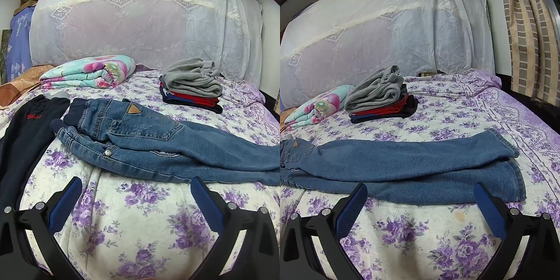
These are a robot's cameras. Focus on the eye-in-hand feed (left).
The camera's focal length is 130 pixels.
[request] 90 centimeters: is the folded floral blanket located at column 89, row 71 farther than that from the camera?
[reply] No
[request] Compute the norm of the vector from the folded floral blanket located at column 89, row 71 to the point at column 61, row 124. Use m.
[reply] 0.383
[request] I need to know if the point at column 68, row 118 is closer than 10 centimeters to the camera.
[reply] No
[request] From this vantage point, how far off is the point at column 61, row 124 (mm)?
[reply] 200
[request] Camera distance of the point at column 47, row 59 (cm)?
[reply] 69.6
